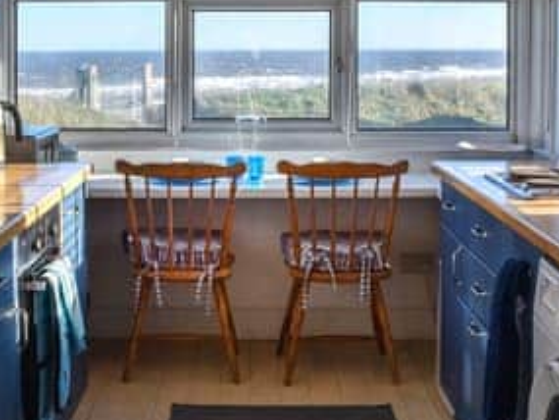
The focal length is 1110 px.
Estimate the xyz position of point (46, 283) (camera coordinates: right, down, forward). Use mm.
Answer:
(-622, 195, 2972)

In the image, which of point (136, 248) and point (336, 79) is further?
point (336, 79)

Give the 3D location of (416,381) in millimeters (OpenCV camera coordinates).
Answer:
(524, 653, 4361)

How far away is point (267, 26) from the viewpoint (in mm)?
5064

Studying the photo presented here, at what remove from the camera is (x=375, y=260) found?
4.16 m

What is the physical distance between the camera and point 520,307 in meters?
2.72

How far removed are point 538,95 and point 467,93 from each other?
0.36m

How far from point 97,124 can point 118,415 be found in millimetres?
1615

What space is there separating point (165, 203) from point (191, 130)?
1.85 ft

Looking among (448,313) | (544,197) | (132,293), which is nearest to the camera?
(544,197)

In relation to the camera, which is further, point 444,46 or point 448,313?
point 444,46

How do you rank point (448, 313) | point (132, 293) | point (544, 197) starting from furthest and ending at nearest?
point (132, 293) → point (448, 313) → point (544, 197)

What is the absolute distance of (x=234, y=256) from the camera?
454 centimetres

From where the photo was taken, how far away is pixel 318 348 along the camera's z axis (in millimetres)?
4796

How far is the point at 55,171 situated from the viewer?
373 centimetres

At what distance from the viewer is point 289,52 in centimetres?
508

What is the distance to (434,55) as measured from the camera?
5.11 meters

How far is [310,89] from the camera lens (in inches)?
201

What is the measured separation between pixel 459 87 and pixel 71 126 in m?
1.80

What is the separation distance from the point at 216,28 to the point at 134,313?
134 centimetres

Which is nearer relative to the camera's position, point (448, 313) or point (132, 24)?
point (448, 313)

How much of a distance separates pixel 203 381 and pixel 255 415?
0.42 m

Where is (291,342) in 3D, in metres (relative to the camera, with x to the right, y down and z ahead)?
(0.04, 0.50, 4.31)
